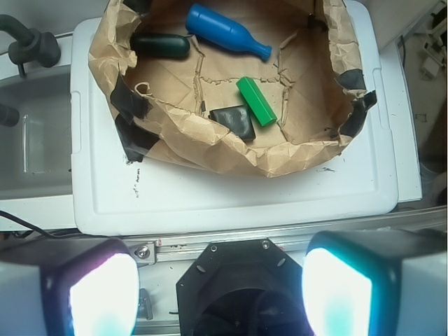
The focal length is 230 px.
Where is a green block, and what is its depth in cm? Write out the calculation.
Position in the image: (255, 101)
Opposite edges: (241, 78), (270, 123)
Size in pixels = sqrt((270 - 241)^2 + (123 - 78)^2) = 54 px
Physical size ≈ 6.4 cm
Distance = focal length * physical size / size in pixels = 230 * 6.4 / 54 = 27.3 cm
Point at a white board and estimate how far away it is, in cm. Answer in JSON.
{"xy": [210, 196], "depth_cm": 28.8}
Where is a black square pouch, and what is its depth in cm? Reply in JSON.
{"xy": [235, 121], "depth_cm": 26.8}
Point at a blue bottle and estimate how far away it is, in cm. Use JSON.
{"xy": [227, 31], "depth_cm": 27.5}
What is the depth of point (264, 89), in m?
0.30
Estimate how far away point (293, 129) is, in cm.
28.8
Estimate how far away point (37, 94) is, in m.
0.31
